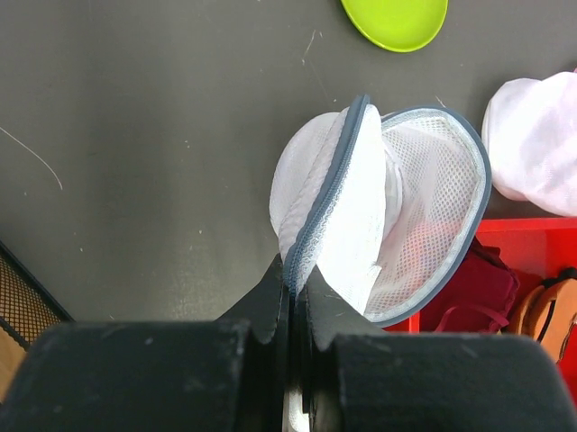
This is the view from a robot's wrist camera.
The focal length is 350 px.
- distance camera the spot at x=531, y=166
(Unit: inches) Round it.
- 17 in
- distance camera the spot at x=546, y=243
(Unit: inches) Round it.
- 21 in
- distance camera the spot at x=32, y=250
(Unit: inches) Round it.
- 12 in
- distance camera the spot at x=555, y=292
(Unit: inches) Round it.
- 18 in
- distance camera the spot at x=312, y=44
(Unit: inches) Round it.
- 15 in
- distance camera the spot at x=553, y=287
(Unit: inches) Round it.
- 18 in
